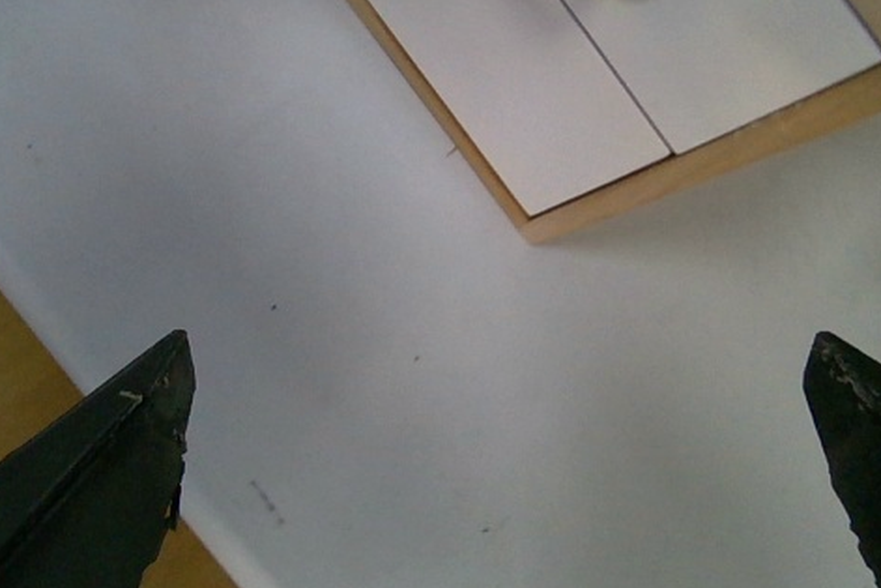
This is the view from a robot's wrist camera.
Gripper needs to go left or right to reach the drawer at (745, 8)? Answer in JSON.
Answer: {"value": "right"}
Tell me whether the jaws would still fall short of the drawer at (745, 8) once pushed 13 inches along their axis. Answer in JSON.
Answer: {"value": false}
